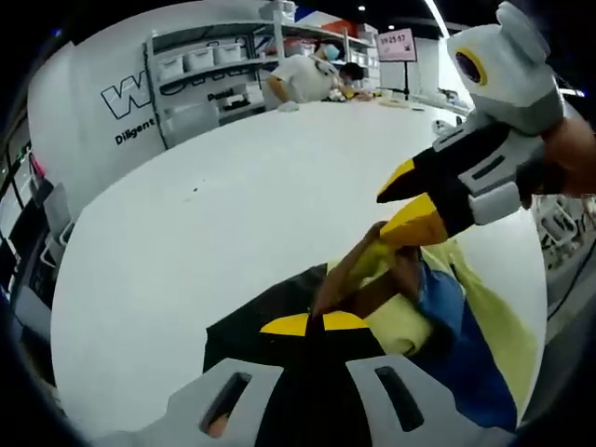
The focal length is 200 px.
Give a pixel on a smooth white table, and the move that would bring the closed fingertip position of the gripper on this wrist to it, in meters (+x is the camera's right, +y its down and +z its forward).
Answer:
[233, 205], offset (-0.100, -0.077, 0.156)

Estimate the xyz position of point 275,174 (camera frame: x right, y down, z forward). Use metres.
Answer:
(-0.049, -0.086, 0.340)

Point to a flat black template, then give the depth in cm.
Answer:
(251,321), 13.7 cm

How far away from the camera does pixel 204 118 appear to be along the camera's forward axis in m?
1.460

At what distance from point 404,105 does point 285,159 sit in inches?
43.36

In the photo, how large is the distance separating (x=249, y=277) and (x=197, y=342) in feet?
0.268

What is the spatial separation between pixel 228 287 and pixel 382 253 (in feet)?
0.465

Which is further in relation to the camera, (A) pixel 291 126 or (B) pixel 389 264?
(A) pixel 291 126

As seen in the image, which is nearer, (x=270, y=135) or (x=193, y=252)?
(x=193, y=252)

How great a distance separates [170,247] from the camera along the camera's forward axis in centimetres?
22.4

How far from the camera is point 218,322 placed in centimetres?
14.0

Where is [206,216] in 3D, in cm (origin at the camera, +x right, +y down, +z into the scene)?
(-14.1, -1.0, 26.6)

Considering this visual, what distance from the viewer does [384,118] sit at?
26.00 inches

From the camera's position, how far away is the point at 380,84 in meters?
3.621

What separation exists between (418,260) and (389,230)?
3.3 cm

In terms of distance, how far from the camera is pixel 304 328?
0.083 meters

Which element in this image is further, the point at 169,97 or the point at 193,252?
the point at 169,97

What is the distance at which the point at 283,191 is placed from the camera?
0.965ft

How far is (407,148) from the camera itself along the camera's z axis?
40.4 cm
